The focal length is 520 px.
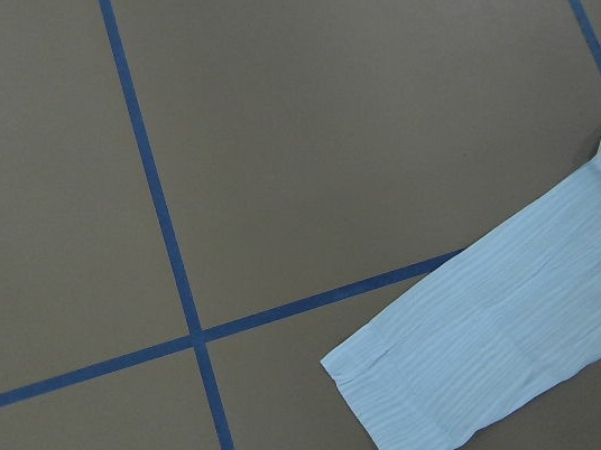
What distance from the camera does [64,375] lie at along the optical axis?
0.41 meters

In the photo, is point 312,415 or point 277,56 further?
point 277,56

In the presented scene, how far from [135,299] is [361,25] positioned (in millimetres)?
305

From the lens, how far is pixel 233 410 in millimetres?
412

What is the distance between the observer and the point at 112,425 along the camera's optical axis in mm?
408

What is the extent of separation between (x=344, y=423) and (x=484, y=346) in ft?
0.41

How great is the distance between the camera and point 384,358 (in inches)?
16.46

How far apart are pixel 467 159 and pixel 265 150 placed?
17.0 cm

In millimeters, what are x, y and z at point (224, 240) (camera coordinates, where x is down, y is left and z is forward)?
(12, 63, 430)

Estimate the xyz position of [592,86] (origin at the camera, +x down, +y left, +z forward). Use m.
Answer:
(-0.120, -0.252, 0.455)

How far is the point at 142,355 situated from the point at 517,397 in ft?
0.97

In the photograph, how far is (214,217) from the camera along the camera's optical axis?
432 mm

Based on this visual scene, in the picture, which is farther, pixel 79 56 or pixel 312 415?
pixel 79 56

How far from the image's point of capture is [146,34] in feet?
1.49

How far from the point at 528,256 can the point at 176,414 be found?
0.31 meters

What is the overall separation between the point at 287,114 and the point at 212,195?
0.10 m

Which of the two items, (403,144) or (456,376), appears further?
(403,144)

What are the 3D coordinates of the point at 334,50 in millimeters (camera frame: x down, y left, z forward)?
(-153, -30, 454)

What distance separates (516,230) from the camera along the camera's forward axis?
435 mm

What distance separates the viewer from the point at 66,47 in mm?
450

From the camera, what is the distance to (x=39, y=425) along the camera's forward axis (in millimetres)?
406
